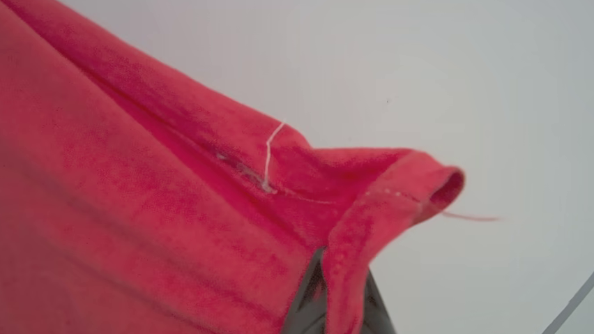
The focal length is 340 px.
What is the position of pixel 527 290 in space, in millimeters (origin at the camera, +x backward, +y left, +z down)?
(-420, -309, 165)

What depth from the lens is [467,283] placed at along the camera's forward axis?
42.5cm

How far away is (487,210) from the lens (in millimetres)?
425

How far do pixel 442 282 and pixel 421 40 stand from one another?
308 mm

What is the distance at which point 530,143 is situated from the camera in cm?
43.0

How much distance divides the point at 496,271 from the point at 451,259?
63 millimetres

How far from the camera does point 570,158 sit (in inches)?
16.85

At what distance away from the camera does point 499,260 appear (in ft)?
1.384

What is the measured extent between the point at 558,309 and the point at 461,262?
0.149 metres

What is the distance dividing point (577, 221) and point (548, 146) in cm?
10.7

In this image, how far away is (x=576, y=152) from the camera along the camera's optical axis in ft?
1.408

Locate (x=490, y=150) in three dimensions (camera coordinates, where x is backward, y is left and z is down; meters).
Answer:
(-0.432, -0.254, -0.021)

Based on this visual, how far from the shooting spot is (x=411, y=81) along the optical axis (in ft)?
1.401

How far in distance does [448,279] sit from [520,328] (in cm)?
12.5

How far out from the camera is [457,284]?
425 millimetres

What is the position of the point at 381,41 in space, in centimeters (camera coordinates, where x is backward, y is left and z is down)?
(-42.2, -10.4, -15.1)

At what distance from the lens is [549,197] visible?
0.422 m
